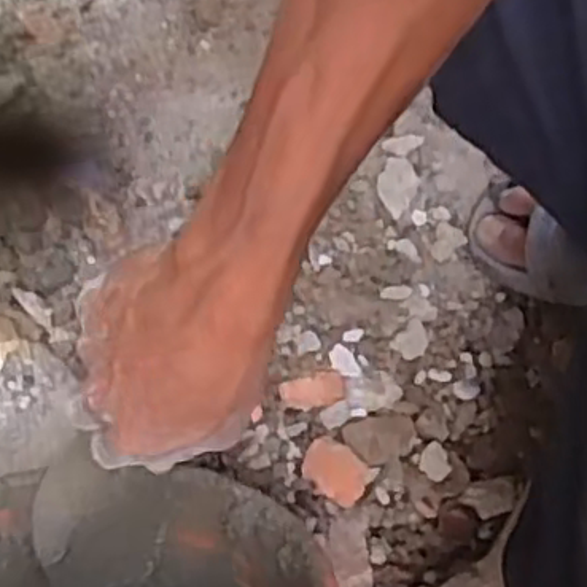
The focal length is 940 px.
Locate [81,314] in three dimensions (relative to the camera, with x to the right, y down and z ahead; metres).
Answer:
(-0.097, 0.010, 0.434)

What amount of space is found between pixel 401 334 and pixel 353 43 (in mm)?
358

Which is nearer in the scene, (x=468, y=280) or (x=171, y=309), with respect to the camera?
(x=171, y=309)

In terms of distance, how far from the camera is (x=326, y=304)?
68.6cm

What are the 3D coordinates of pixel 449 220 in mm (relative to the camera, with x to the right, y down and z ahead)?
(118, -54, 718)

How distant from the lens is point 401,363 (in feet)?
2.239

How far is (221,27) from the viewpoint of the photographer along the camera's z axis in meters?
0.750

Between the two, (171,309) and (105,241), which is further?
(105,241)

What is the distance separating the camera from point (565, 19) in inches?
17.80

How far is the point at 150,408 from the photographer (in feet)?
1.341

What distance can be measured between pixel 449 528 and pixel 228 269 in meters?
0.351

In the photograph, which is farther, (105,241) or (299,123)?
(105,241)

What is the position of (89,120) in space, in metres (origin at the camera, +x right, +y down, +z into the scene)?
(-0.149, -0.125, 0.710)

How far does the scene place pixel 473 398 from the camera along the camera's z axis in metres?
0.681

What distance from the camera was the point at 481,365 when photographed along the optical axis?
0.689 m

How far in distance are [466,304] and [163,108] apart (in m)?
0.269

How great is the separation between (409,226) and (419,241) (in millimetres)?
14

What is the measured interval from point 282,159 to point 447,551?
1.274 feet

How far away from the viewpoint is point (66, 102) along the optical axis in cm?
71.0

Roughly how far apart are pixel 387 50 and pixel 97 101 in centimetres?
41.1

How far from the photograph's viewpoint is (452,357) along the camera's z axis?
2.254ft
